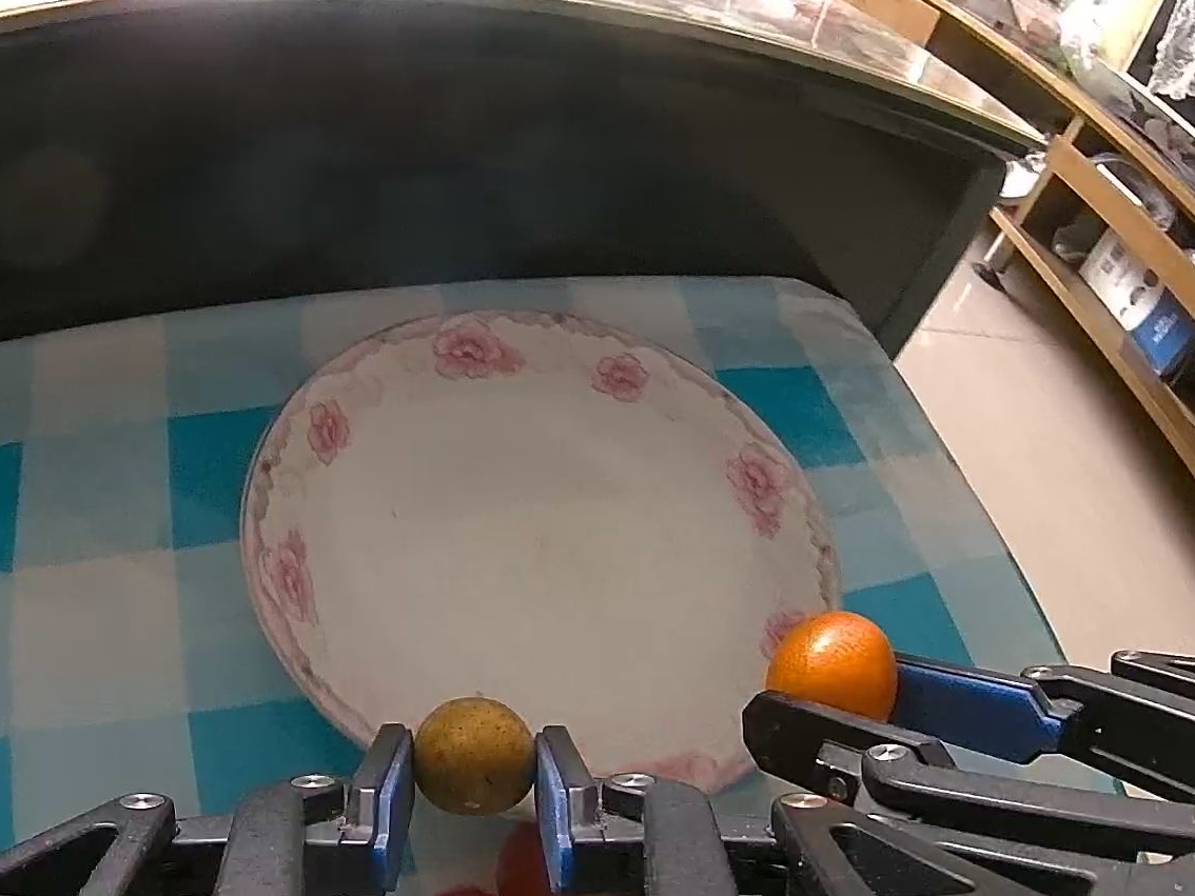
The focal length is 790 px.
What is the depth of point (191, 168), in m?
0.231
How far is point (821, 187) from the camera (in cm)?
30.8
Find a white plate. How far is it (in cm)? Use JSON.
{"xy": [533, 512], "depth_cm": 26.3}
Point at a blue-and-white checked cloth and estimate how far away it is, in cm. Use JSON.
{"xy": [12, 631], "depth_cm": 21.5}
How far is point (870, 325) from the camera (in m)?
0.409
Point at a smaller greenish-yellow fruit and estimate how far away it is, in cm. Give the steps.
Position in the image: (474, 754)
Endpoints: (473, 697), (473, 813)
Span in pixels = 813 - 697 = 116 px
Physical span ~ 2.2 cm
Distance = focal length * physical span / span in pixels = 790 * 2.2 / 116 = 15.0 cm
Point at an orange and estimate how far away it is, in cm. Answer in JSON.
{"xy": [838, 659], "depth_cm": 16.7}
